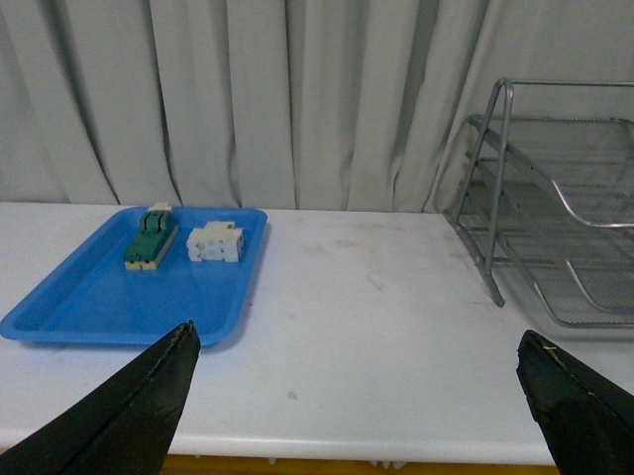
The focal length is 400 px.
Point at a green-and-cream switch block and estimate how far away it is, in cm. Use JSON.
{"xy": [152, 240], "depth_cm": 60.4}
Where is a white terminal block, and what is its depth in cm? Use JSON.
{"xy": [216, 242], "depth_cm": 59.2}
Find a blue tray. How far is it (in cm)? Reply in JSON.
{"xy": [89, 307], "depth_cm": 51.2}
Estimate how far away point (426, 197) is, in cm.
73.4
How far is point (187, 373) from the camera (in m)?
0.094
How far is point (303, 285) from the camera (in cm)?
56.1
